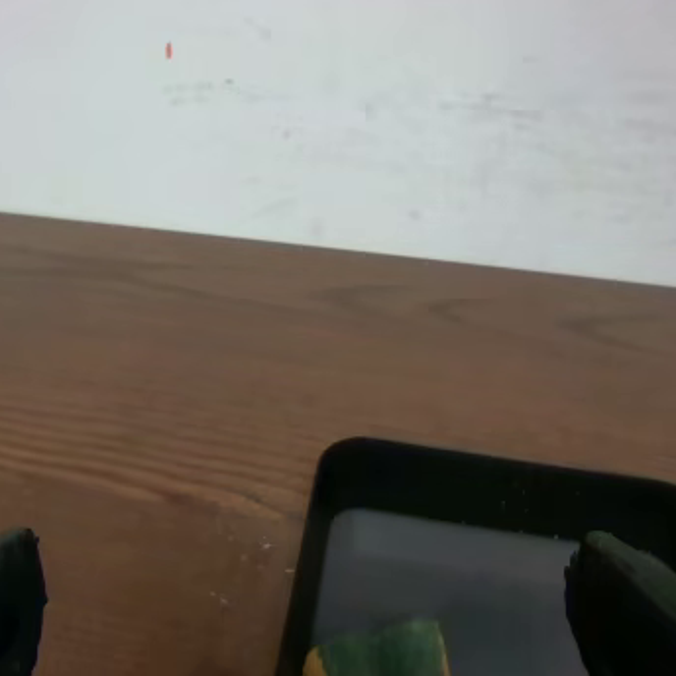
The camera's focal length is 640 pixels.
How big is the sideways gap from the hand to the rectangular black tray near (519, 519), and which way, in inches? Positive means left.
-4.2
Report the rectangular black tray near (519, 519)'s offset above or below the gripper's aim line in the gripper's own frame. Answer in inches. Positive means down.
5.8
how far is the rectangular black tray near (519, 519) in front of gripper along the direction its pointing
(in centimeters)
17.4
